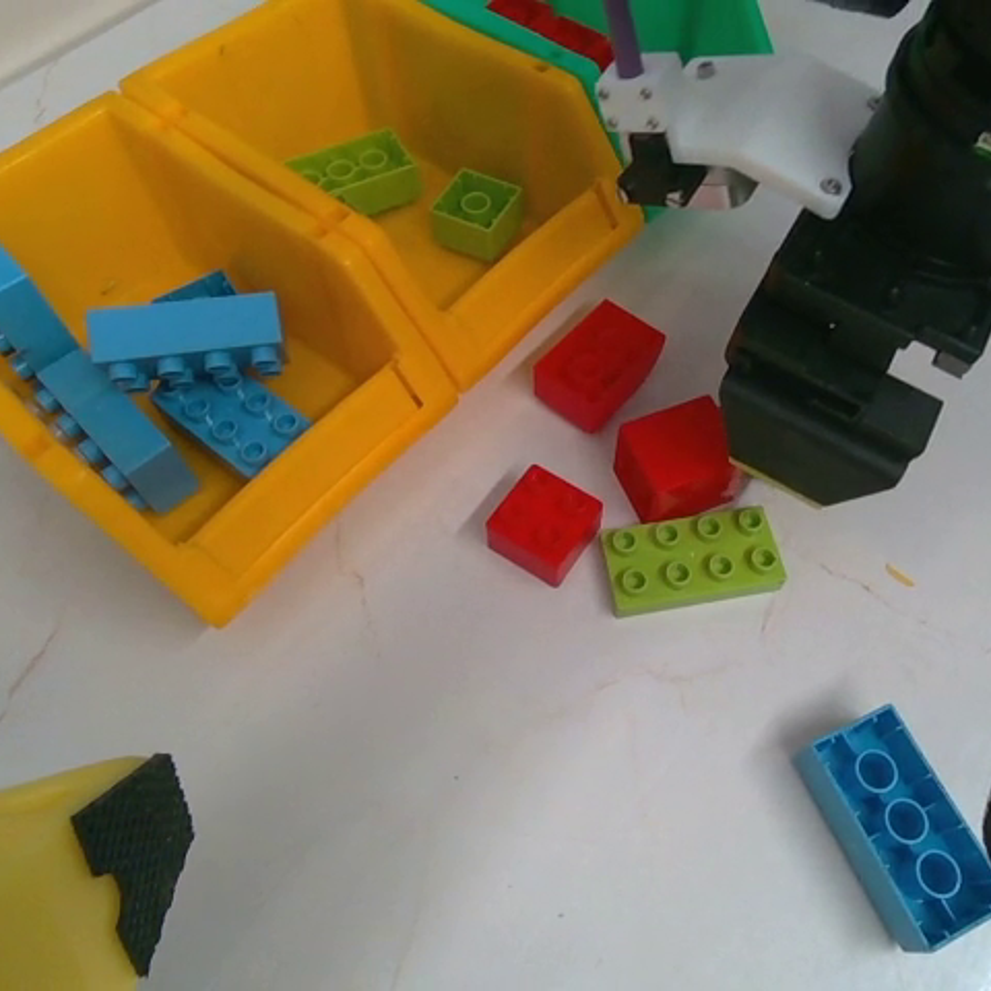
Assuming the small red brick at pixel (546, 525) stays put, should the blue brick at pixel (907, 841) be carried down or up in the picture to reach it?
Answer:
Up
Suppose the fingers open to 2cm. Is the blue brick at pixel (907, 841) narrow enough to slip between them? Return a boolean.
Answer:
False
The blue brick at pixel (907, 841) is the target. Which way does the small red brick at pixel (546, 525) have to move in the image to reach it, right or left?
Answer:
Right
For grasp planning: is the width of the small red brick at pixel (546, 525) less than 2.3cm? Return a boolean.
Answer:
False
